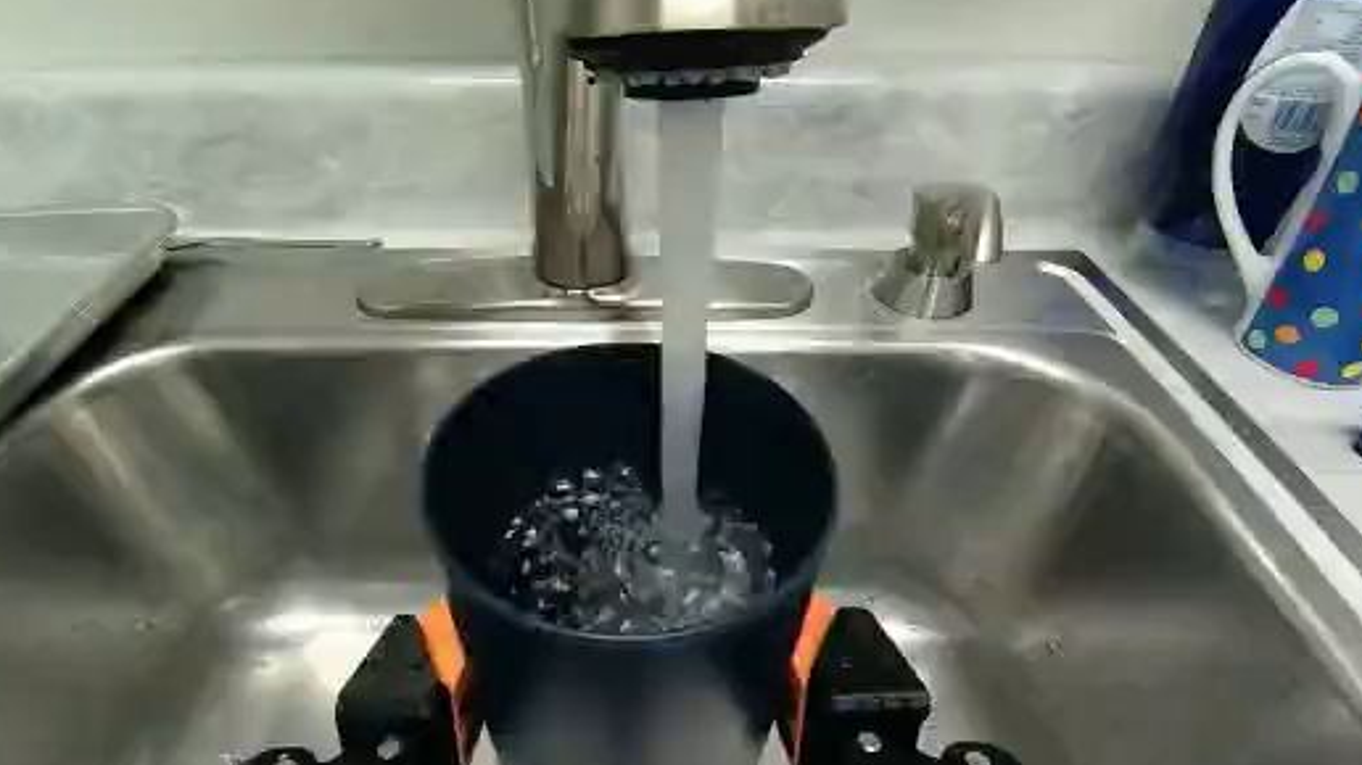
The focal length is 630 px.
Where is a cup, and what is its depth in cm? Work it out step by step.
Location: (1347, 288)
Opposite edges: (1327, 54), (1327, 386)
Size in the image = 386 - 54 = 332 px
Physical size: about 14.9 cm
Depth = focal length * physical size / size in the image = 630 * 14.9 / 332 = 28.3 cm
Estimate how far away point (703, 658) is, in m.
0.09
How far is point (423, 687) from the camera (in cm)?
12.5
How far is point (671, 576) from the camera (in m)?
0.14
